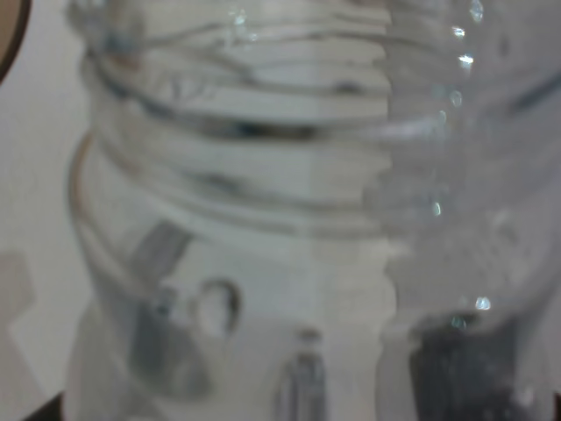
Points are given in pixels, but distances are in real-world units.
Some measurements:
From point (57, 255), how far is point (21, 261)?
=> 0.5 inches.
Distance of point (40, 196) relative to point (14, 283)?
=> 1.5 inches.
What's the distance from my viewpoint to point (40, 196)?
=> 8.6 inches.
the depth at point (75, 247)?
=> 9.0 inches.
